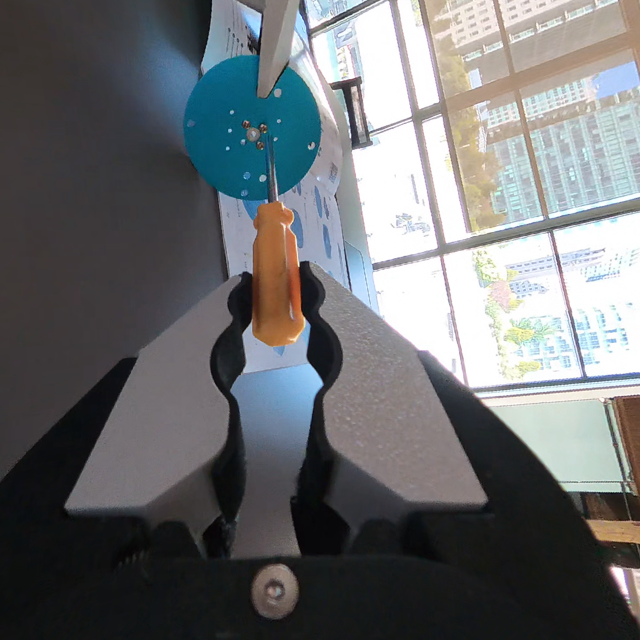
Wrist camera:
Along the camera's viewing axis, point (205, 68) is 26.4 cm out.
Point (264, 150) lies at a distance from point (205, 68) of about 8.6 cm.
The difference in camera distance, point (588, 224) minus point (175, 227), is 299.6 cm.
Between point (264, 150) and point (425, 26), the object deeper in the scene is point (425, 26).
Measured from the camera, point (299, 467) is 30.5 cm away.
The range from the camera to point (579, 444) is 311.7 cm.
